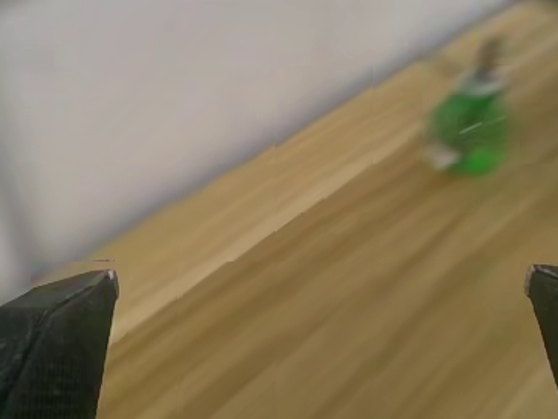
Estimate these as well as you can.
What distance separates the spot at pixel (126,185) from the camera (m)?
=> 0.342 metres.
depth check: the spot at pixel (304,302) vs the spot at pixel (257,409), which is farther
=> The spot at pixel (304,302).
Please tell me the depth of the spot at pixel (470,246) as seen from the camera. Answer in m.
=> 0.328 metres.
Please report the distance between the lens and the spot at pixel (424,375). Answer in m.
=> 0.272 metres.
